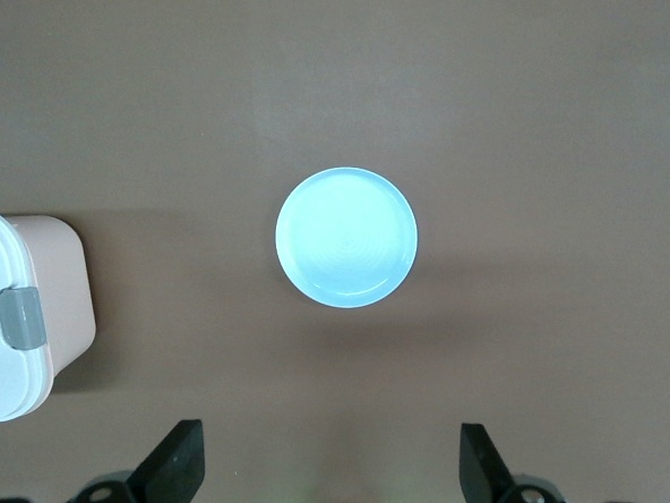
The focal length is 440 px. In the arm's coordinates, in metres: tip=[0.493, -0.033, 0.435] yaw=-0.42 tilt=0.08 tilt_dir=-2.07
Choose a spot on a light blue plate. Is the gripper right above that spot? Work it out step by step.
Light blue plate: at (346, 237)
Where the gripper would land: (355, 256)
Gap right in the image ≈ -0.011 m
Gap up in the image ≈ 0.026 m
Image right, in the arm's axes = (cos(yaw), sin(yaw)) = (cos(-0.42), sin(-0.42)) = (0.913, -0.408)
Image up, in the arm's axes = (-sin(yaw), cos(yaw)) = (0.408, 0.913)
Move = gap right · image right + gap up · image up = -0.011 · (0.913, -0.408) + 0.026 · (0.408, 0.913) = (0.001, 0.028) m
Target = tip + move = (0.493, -0.033) + (0.001, 0.028) = (0.494, -0.005) m
Distance to move = √(0.001² + 0.028²) = 0.028 m
Lined up (within 0.02 m)? 0.028 ≥ 0.02, so no
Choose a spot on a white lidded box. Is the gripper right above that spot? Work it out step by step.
White lidded box: at (35, 317)
Where the gripper would land: (355, 256)
Gap right in the image ≈ -0.332 m
Gap up in the image ≈ -0.038 m
Image right, in the arm's axes = (cos(yaw), sin(yaw)) = (cos(-0.42), sin(-0.42)) = (0.913, -0.408)
Image up, in the arm's axes = (-sin(yaw), cos(yaw)) = (0.408, 0.913)
Move = gap right · image right + gap up · image up = -0.332 · (0.913, -0.408) + (-0.038) · (0.408, 0.913) = (-0.319, 0.101) m
Target = tip + move = (0.493, -0.033) + (-0.319, 0.101) = (0.174, 0.068) m
Distance to move = √((-0.319)² + 0.101²) = 0.335 m
Lined up (within 0.02 m)? 0.335 ≥ 0.02, so no
